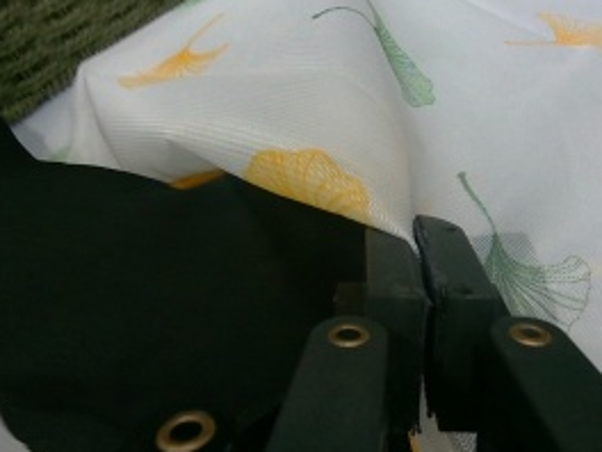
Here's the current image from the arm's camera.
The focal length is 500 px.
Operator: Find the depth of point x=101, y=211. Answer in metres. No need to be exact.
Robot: Around 0.21 m.
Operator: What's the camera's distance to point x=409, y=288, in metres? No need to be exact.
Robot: Around 0.08 m.
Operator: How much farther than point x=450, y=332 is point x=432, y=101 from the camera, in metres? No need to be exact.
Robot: Around 0.18 m.
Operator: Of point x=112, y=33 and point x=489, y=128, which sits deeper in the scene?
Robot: Point x=112, y=33.
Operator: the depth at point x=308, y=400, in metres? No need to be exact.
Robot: Around 0.06 m.
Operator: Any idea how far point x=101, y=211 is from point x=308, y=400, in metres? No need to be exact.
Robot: Around 0.17 m.
